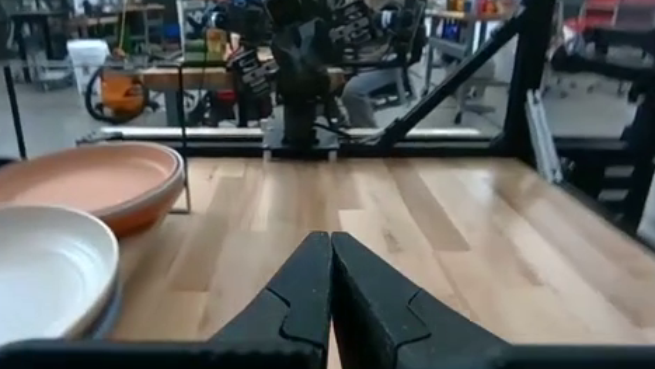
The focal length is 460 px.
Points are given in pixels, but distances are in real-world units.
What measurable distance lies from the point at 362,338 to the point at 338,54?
55.5 centimetres

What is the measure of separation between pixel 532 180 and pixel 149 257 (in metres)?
0.550

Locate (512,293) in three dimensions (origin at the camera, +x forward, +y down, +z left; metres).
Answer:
(0.431, 0.100, -0.168)

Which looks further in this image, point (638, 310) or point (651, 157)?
point (651, 157)

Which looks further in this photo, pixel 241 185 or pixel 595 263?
pixel 241 185

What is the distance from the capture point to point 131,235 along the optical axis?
15.91 inches

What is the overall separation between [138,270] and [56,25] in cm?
578.0

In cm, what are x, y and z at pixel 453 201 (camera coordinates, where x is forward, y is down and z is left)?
(62.0, 2.2, -16.7)

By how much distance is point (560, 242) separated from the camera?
52.4 centimetres

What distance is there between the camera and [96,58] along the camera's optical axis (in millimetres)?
4827

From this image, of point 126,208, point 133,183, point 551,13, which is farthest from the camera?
point 551,13

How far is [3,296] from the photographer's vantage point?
0.293 metres

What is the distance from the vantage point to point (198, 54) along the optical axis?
1.900 meters

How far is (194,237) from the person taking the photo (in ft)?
1.661

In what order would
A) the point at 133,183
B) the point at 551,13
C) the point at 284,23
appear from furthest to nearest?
the point at 551,13 → the point at 284,23 → the point at 133,183

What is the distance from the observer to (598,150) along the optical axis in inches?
30.91

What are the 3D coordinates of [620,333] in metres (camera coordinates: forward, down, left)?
(0.385, 0.120, -0.235)

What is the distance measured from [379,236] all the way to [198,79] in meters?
1.385

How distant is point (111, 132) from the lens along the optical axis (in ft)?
2.698

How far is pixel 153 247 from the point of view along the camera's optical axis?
48.3 cm

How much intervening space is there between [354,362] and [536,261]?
1.497ft

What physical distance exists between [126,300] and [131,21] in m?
5.463
